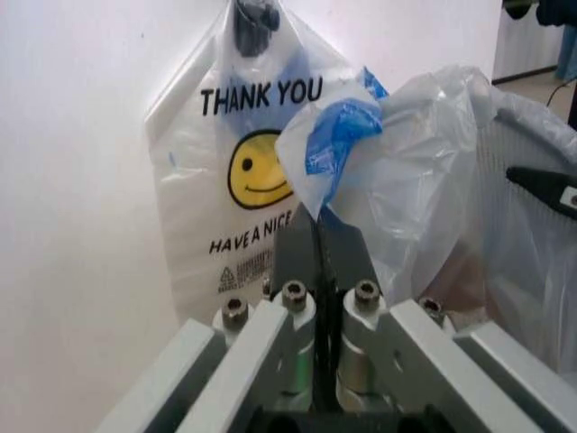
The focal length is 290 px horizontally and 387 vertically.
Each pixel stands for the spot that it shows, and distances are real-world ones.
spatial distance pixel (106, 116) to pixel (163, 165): 2.9 inches
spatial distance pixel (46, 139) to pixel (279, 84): 11.1 inches
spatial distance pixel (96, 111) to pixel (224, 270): 8.8 inches
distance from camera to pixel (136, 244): 15.4 inches
